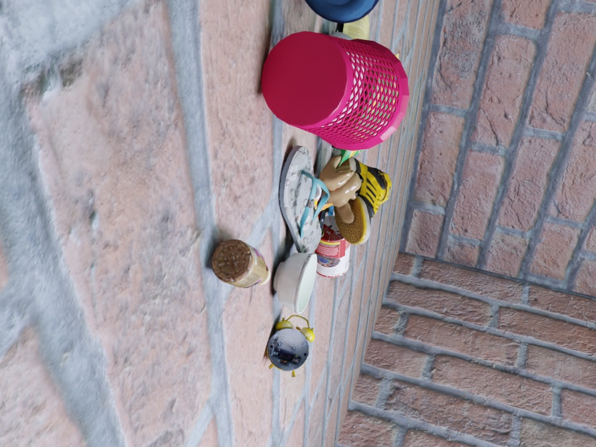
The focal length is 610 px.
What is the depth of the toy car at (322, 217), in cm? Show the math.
Opposite edges: (327, 202), (320, 238)
Real span across the line of sight ≈ 7.8 cm
Span in pixels = √((327 − 320)² + (238 − 202)²) = 37 px
Distance from the camera = focal length × real span ÷ span in pixels = 610 × 7.8 ÷ 37 = 128.6 cm
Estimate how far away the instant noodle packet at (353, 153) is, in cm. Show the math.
Opposite edges: (400, 55), (336, 166)
Real span across the line of sight ≈ 26.4 cm
Span in pixels = √((400 − 336)² + (166 − 55)²) = 128 px
Distance from the camera = focal length × real span ÷ span in pixels = 610 × 26.4 ÷ 128 = 125.8 cm
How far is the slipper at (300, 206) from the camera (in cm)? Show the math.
Opposite edges: (303, 146), (303, 252)
Real span across the line of sight ≈ 19.4 cm
Span in pixels = 252 − 146 = 106 px
Distance from the camera = focal length × real span ÷ span in pixels = 610 × 19.4 ÷ 106 = 111.6 cm
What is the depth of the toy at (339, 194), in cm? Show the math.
Opposite edges: (353, 159), (342, 220)
Real span across the line of sight ≈ 13.0 cm
Span in pixels = √((353 − 342)² + (220 − 159)²) = 62 px
Distance from the camera = focal length × real span ÷ span in pixels = 610 × 13.0 ÷ 62 = 127.9 cm
